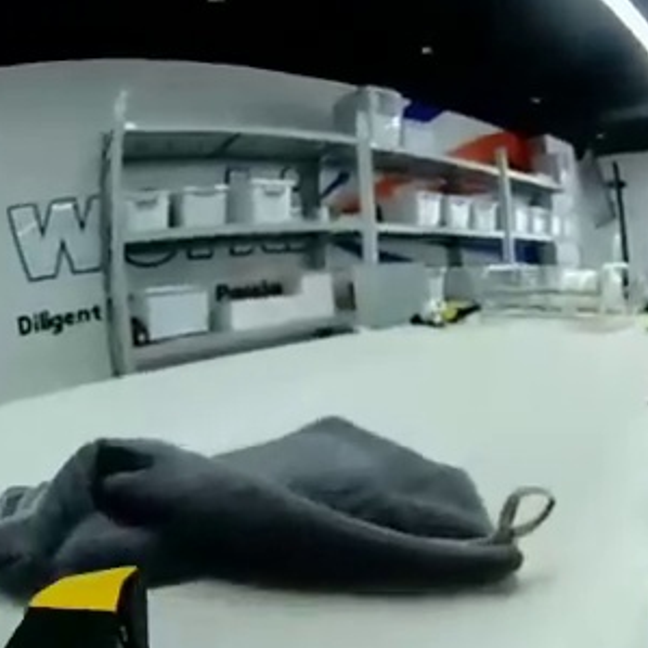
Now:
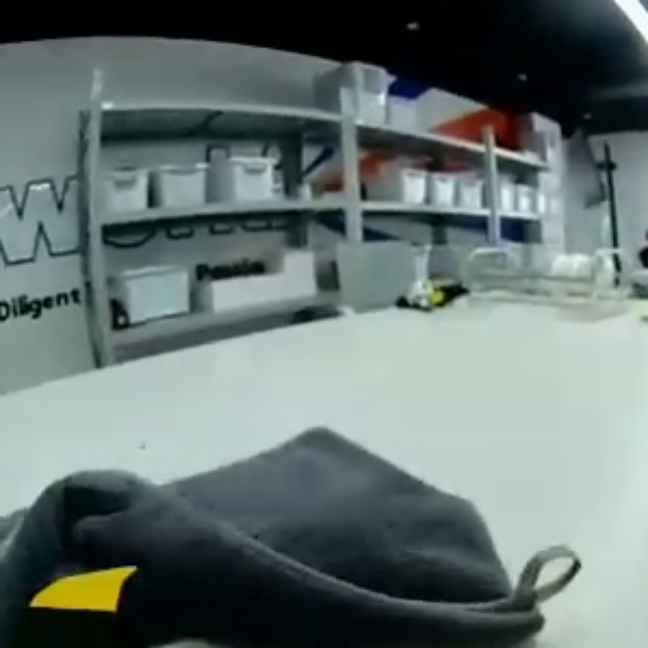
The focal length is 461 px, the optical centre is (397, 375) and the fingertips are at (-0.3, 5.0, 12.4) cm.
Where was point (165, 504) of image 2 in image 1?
[190, 464]
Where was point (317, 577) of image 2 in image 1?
[324, 512]
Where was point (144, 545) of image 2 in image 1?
[168, 495]
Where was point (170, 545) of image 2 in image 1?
[192, 493]
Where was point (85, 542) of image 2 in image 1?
[113, 494]
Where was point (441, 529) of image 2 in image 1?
[436, 487]
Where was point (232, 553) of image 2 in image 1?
[249, 496]
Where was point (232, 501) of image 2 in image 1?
[250, 470]
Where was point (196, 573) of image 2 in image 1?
[216, 521]
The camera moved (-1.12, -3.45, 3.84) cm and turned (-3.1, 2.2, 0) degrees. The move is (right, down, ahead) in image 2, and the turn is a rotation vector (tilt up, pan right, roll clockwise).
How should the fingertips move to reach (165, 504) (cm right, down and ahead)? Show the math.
In image 1: (190, 464)
Lens distortion: too large to triangulate
Depth by eye ≈ 24.3 cm
Right of the camera ≈ -13.9 cm
Down from the camera ≈ 7.7 cm
Offset = (right, down, depth) - fingertips = (-13.9, 7.7, 24.3) - (-0.3, 5.0, 12.4) = (-13.6, 2.7, 11.9) cm
Would the fingertips close on that exact spot? no
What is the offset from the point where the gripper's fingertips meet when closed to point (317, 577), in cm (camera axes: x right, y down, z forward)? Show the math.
In image 1: (324, 512)
Lens distortion: too large to triangulate
Depth by eye ≈ 20.1 cm
Right of the camera ≈ -3.8 cm
Down from the camera ≈ 9.6 cm
Offset = (right, down, depth) - fingertips = (-3.8, 9.6, 20.1) - (-0.3, 5.0, 12.4) = (-3.5, 4.6, 7.7) cm
Would the fingertips close on that exact spot? no
